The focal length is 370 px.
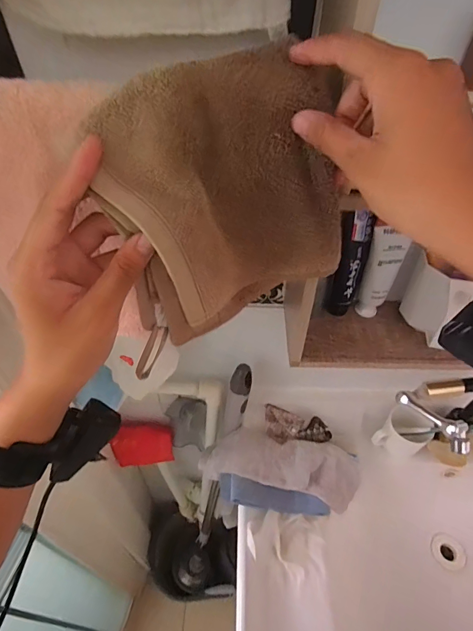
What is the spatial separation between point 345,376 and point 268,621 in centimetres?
39.3

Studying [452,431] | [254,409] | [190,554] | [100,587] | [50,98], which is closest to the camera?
[50,98]

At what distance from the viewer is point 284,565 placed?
1.869ft

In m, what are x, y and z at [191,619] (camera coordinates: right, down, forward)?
(-0.143, 0.964, 1.162)

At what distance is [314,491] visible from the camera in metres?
0.618

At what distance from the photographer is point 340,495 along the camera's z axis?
0.631 metres

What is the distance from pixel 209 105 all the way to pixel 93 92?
0.238 ft

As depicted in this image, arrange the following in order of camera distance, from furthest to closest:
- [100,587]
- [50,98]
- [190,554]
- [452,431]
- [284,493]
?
[190,554] > [100,587] > [284,493] > [452,431] > [50,98]

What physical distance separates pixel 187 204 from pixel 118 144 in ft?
0.164

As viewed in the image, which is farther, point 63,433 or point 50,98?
point 63,433

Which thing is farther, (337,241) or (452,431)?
(452,431)

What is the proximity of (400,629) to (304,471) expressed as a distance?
0.794 ft

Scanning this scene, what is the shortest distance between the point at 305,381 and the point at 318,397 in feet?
0.140

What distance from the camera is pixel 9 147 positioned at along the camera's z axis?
238 mm

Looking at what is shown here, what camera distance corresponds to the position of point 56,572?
688mm

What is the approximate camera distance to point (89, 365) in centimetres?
23.4

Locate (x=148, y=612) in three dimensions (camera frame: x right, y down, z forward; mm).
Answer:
(-278, 935, 1153)

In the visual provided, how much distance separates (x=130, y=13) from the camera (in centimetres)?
26.5

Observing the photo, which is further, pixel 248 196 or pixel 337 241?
pixel 337 241

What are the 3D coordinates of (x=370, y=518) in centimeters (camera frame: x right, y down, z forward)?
(23.0, 34.8, 62.7)

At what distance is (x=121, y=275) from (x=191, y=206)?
6.0cm

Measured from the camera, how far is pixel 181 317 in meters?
0.268

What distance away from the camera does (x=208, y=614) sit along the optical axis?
1.160m
